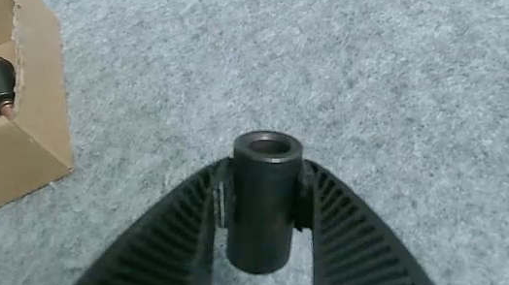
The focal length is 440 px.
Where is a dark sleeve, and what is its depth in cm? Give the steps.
Location: (264, 209)
Edge pixels: (225, 197), (297, 207)
Span in pixels = √((297 - 225)² + (207 - 197)²) = 73 px
Physical span ≈ 2.2 cm
Distance = focal length × physical span / span in pixels = 440 × 2.2 / 73 = 13.3 cm
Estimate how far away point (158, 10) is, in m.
0.312
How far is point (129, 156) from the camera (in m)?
0.236
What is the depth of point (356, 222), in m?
0.102
